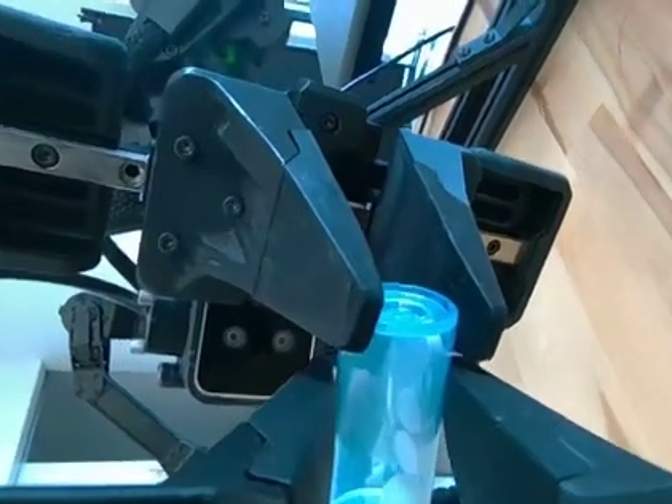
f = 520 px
The hand-frame displacement from the fingertips to the bottle at (383, 431) is 0.1 inches left, 0.1 inches down and 0.6 inches back.
